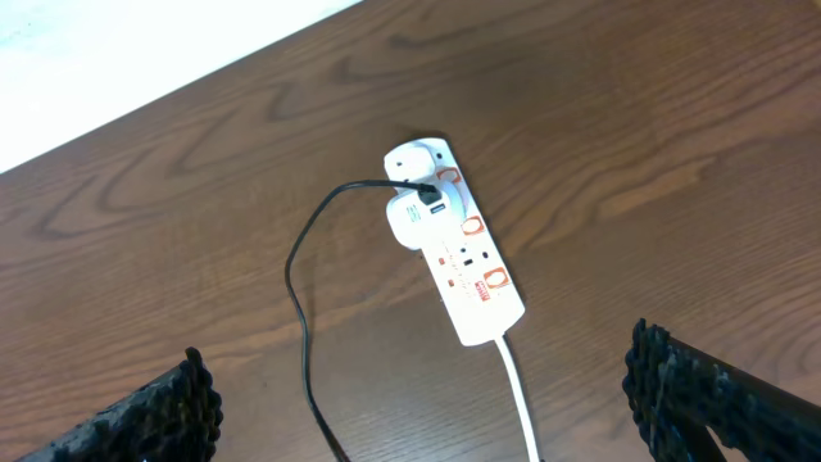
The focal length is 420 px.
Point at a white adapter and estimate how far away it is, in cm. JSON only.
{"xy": [438, 220], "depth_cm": 37.2}
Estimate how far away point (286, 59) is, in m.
0.507
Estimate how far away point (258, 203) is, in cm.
47.2
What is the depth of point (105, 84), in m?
0.482
